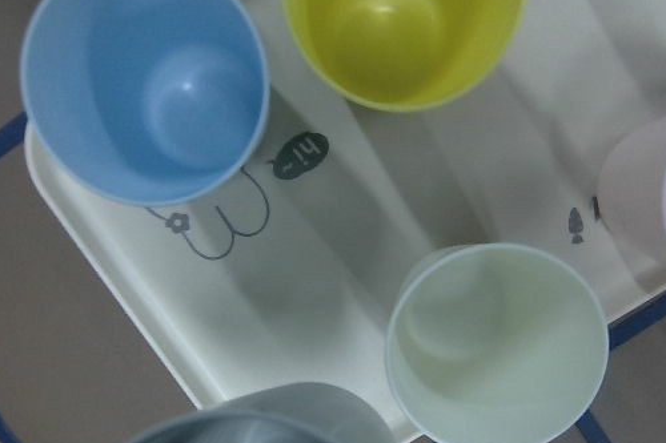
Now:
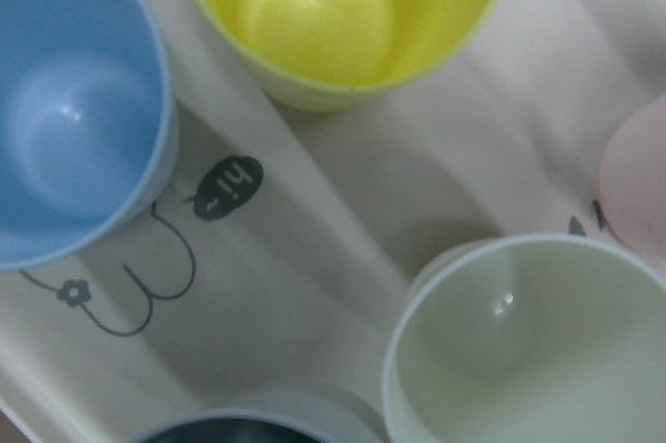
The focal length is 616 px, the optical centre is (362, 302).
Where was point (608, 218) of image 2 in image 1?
[601, 213]
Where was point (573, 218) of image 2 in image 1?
[574, 209]
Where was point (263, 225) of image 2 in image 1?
[324, 187]
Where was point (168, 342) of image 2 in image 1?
[243, 269]
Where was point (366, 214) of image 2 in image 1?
[406, 187]
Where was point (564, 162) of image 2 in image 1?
[571, 162]
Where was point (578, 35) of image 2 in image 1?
[598, 58]
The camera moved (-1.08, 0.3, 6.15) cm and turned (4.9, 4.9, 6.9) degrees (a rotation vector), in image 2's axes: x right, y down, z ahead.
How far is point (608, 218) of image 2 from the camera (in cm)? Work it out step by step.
In image 1: (601, 213)
Lens distortion: small
Without the rotation = (601, 213) rotated by (-4.9, -4.9, -6.9) degrees = (531, 244)
Parallax in x = 531 - 608 = -77 px
Pixels from centre = 531 - 362 = 169 px
Depth = (focal length × move right - pixels from centre × move ahead) / parallax = (616 × (-1.08) - 169 × 6.15) / (-77) = (-665.28 - 1039.35) / (-77) = -1704.63 / (-77) = 22.1 cm
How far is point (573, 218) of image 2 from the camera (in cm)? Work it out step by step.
In image 1: (574, 209)
Lens distortion: small
Without the rotation = (574, 209) rotated by (-4.9, -4.9, -6.9) degrees = (506, 243)
Parallax in x = 506 - 573 = -67 px
Pixels from centre = 506 - 362 = 144 px
Depth = (focal length × move right - pixels from centre × move ahead) / parallax = (616 × (-1.08) - 144 × 6.15) / (-67) = (-665.28 - 885.6) / (-67) = -1550.88 / (-67) = 23.1 cm
